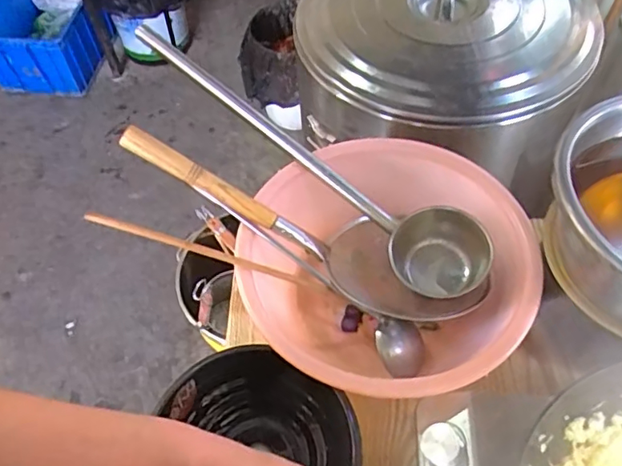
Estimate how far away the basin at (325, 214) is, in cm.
70.2
